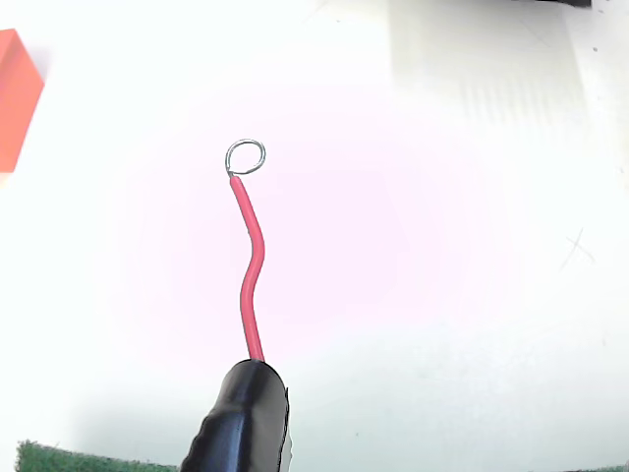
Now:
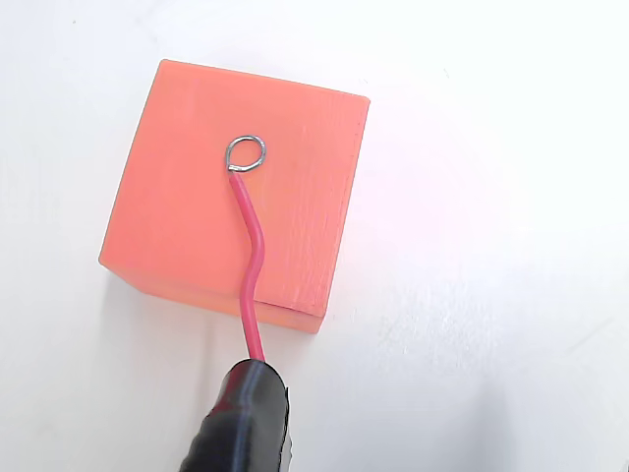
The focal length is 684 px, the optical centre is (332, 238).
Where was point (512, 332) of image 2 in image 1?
[132, 149]
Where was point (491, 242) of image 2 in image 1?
[125, 105]
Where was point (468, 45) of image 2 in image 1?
[130, 12]
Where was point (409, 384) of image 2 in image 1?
[69, 186]
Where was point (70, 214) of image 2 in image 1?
out of view
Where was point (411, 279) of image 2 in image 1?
[76, 132]
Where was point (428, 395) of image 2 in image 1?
[79, 190]
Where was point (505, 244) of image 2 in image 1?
[133, 105]
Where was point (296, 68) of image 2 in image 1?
[38, 49]
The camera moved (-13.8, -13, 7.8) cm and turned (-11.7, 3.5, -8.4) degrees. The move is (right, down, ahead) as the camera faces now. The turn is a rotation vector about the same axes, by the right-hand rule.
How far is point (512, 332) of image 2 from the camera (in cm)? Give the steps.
In image 1: (132, 149)
Lens distortion: too large to triangulate
Depth ≈ 17.6 cm
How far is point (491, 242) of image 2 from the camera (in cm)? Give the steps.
In image 1: (125, 105)
Lens distortion: too large to triangulate
Depth ≈ 18.2 cm
